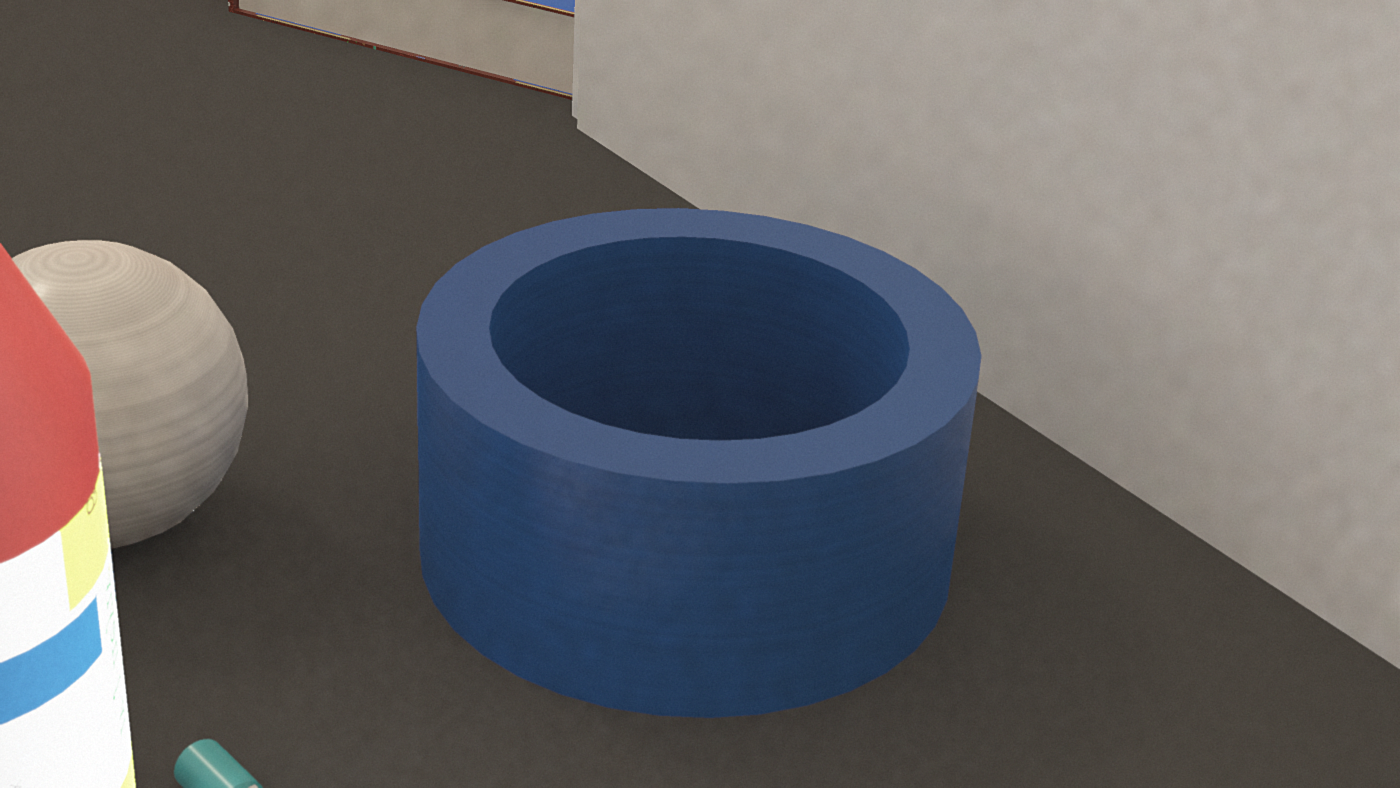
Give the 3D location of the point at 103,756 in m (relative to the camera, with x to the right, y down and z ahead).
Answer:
(-0.082, 0.050, 0.288)

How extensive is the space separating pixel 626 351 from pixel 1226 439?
119mm

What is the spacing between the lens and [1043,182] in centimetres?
42.6

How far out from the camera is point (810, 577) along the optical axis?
13.71 inches

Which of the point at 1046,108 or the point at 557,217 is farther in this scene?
the point at 557,217

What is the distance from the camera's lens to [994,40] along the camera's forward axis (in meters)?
0.43

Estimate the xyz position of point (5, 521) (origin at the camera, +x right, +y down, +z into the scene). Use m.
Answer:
(-0.085, 0.016, 0.256)

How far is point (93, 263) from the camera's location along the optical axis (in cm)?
36.8

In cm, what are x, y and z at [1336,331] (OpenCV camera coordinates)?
(11.4, -1.1, 37.3)

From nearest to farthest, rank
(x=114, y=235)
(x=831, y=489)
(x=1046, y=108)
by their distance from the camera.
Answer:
(x=831, y=489)
(x=1046, y=108)
(x=114, y=235)

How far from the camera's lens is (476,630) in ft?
1.21

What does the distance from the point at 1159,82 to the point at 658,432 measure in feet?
0.40

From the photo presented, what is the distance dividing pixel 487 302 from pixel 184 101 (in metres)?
0.23

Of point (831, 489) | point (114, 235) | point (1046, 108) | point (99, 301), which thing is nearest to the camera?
point (831, 489)

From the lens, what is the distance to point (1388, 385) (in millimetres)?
367

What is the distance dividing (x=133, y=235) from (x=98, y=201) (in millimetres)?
22

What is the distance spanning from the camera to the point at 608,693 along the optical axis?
0.36 meters

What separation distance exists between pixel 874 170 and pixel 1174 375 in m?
0.09

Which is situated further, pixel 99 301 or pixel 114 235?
pixel 114 235

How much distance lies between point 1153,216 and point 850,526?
0.332 feet

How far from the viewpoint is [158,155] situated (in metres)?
0.54

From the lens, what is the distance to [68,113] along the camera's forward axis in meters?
0.56
